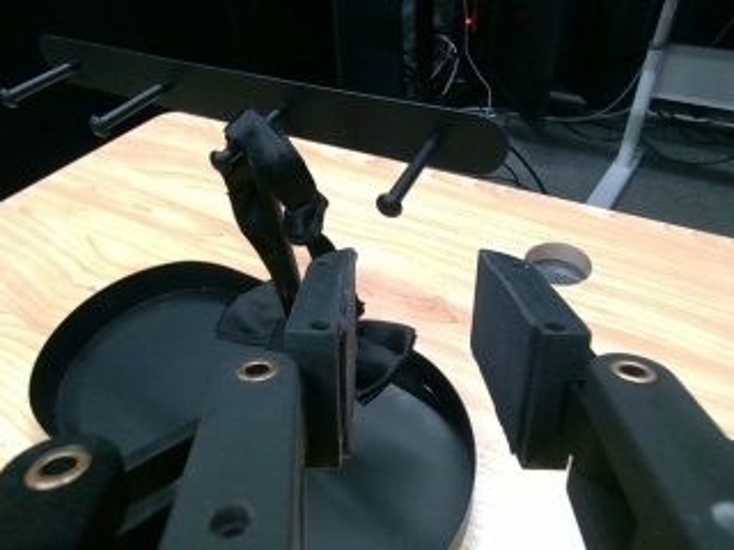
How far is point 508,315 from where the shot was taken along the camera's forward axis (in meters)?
0.085

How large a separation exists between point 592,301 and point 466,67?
1670 millimetres

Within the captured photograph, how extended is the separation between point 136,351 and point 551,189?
1.425 m

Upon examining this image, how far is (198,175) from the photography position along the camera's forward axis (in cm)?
53.8

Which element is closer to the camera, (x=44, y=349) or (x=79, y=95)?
(x=44, y=349)

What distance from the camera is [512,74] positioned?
1660 millimetres

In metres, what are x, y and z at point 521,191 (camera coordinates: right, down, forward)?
(0.142, -0.077, 0.454)

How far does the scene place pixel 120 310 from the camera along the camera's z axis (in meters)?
0.383

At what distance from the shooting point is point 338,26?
1424 millimetres

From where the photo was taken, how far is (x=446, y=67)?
1.800 meters

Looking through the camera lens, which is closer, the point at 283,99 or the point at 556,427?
the point at 556,427

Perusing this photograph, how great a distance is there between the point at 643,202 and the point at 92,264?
4.825 ft

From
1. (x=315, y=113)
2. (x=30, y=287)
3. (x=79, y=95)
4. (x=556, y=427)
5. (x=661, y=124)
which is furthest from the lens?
(x=661, y=124)

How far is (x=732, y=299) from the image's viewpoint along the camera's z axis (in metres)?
0.337

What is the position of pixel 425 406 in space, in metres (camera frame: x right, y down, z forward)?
(0.035, 0.079, 0.299)

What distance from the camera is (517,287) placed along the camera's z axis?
85 mm

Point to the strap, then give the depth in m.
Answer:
[269,191], 0.193 m
